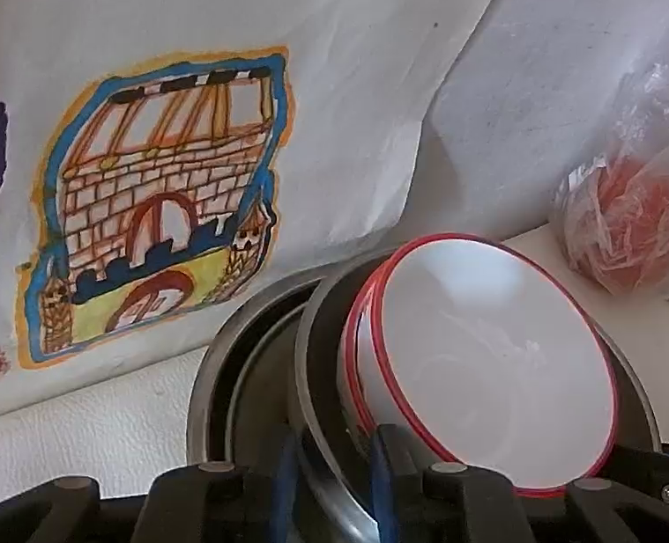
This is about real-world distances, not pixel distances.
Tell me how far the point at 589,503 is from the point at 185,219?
0.442 ft

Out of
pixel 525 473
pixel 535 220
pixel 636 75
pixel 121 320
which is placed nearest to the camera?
pixel 525 473

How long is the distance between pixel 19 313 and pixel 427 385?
0.11 metres

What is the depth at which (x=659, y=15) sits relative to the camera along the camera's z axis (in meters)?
0.28

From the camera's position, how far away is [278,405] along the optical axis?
7.60 inches

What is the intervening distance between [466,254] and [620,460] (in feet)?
0.26

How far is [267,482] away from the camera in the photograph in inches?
4.29

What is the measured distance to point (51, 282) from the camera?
16.4cm

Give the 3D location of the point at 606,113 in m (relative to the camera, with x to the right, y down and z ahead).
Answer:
(0.145, -0.084, 0.323)

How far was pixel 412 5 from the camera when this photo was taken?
0.18 m

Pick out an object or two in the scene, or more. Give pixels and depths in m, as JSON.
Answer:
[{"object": "steel bowl", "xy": [329, 434], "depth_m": 0.156}, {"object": "wider steel plate", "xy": [223, 381], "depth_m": 0.196}]

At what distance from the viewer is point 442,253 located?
19.5 centimetres

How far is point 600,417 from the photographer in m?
0.18

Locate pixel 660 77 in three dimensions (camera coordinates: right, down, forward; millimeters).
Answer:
(165, -99, 296)

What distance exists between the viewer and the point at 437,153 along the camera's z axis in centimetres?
25.8

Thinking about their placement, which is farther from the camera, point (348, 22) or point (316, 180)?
point (316, 180)

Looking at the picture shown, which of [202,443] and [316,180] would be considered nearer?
[202,443]

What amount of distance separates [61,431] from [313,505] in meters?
0.09
